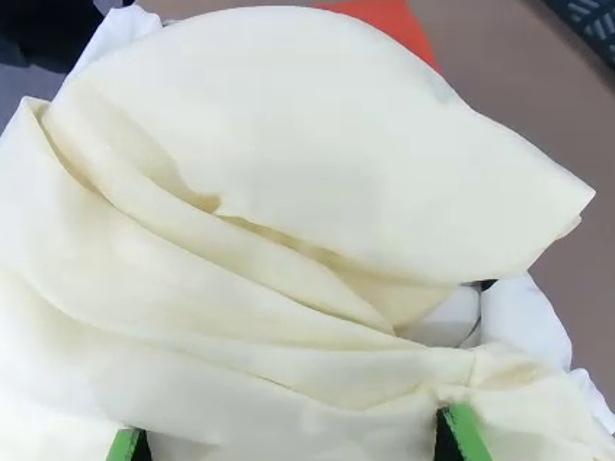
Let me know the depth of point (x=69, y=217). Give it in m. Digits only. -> 0.118
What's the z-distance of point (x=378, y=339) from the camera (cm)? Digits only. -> 12.8
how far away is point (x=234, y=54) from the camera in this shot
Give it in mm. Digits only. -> 126
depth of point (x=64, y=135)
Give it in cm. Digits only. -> 12.2
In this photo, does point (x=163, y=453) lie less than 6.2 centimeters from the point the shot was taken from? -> No
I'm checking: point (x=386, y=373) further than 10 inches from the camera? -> No
